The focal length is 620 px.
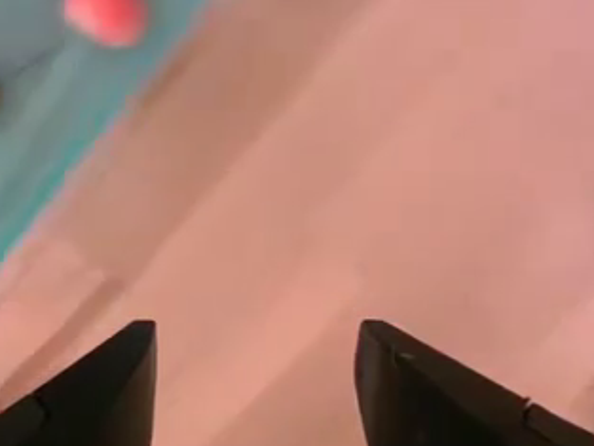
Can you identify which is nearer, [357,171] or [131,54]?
[131,54]

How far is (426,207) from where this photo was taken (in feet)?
1.058

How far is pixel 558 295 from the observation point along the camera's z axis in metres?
0.352

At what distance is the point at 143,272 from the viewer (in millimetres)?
306

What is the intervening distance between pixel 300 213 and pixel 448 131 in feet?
0.262

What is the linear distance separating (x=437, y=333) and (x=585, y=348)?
0.279ft

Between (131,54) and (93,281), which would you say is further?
(93,281)

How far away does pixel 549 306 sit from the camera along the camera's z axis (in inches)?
13.93

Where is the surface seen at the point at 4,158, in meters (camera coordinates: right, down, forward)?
(-0.138, -0.031, 0.275)

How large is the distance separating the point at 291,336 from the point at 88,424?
0.884 feet

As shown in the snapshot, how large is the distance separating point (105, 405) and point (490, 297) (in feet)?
0.984

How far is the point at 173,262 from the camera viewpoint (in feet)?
1.009

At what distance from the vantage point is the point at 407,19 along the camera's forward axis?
290 millimetres

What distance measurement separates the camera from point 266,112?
29.2 centimetres

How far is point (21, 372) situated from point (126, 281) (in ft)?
0.263

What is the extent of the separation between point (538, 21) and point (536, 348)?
0.172 metres

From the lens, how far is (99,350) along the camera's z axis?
86 mm

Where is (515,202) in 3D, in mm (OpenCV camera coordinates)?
(107, -10, 330)

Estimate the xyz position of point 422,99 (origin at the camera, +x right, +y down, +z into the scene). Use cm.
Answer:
(5.7, -5.7, 30.4)

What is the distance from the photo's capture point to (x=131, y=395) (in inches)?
3.56

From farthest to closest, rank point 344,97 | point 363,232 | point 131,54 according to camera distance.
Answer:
1. point 363,232
2. point 344,97
3. point 131,54

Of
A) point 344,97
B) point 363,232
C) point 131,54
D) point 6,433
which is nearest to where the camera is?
point 6,433

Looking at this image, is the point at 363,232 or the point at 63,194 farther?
the point at 363,232
